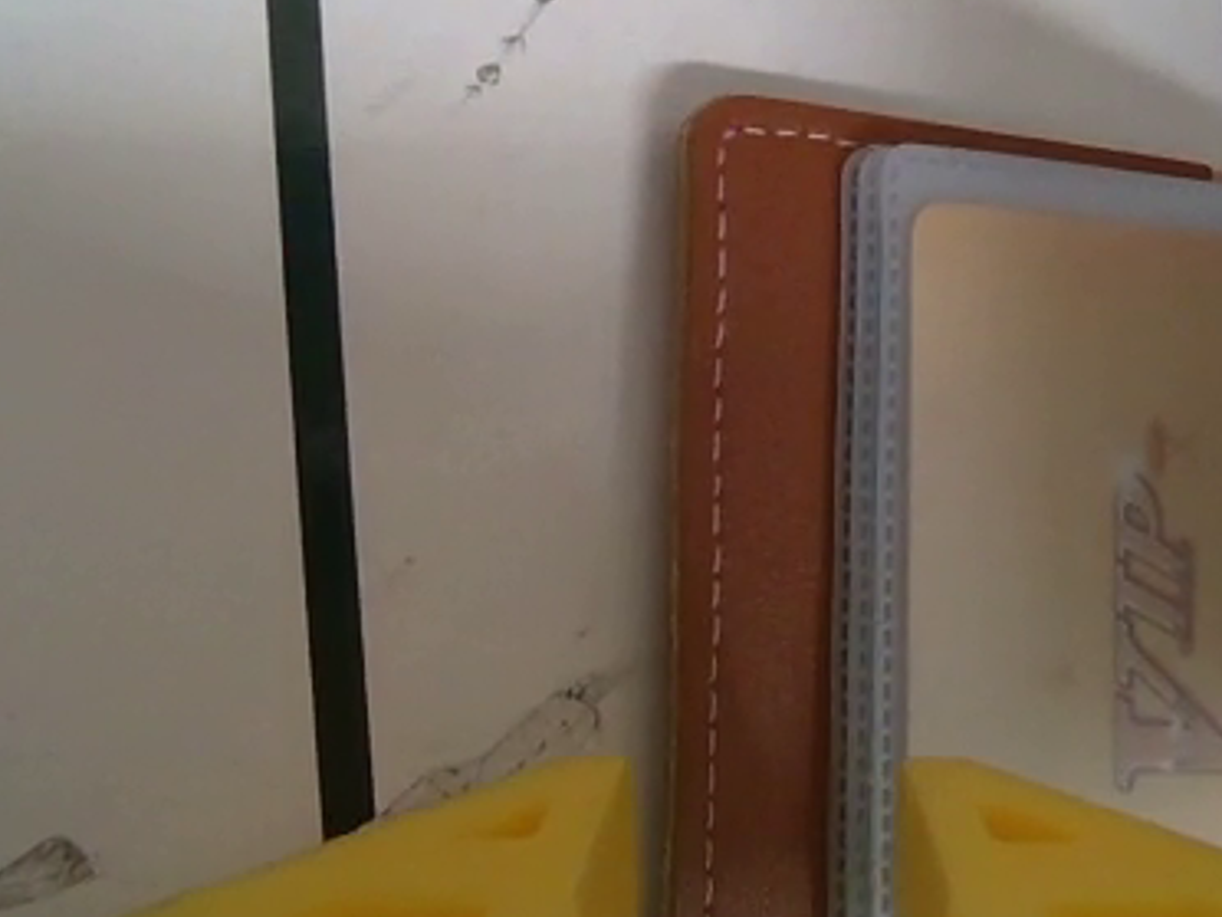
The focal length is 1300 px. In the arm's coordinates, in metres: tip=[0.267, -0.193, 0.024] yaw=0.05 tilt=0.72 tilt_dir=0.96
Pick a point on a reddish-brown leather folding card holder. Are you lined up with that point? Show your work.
Reddish-brown leather folding card holder: at (763, 534)
Going straight down, the gripper lands at: (712, 787)
Offset right in the image ≈ 0.004 m
Offset up in the image ≈ 0.020 m
Image right, in the arm's axes = (cos(yaw), sin(yaw)) = (cos(0.05), sin(0.05)) = (0.999, 0.050)
Image up, in the arm's axes = (-sin(yaw), cos(yaw)) = (-0.050, 0.999)
Move = offset right × image right + offset up × image up = 0.004 × (0.999, 0.050) + 0.020 × (-0.050, 0.999) = (0.003, 0.020) m
New position = tip + move = (0.267, -0.193) + (0.003, 0.020) = (0.270, -0.173) m
Distance to move = √(0.003² + 0.020²) = 0.02022 m
Lined up (within 0.02 m)? 0.02022 ≥ 0.02, so no
